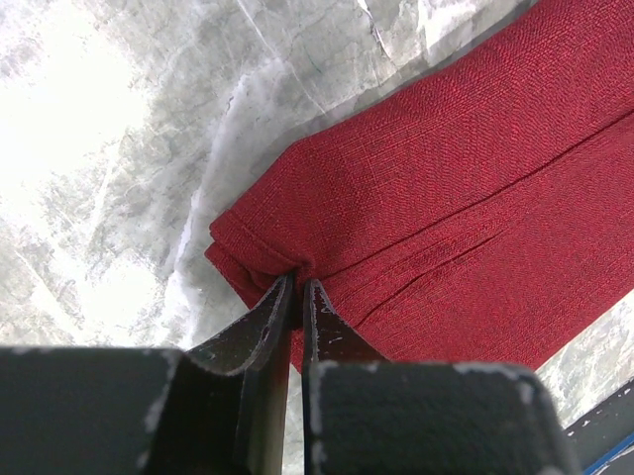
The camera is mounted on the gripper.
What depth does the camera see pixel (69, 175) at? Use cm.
12.1 cm
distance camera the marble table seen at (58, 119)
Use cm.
11.5 cm
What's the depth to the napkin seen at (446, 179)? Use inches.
6.0 in
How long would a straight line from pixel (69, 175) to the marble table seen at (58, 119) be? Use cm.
1.7 cm
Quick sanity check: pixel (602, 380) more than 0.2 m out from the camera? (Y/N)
Y
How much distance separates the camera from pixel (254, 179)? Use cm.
14.0 cm
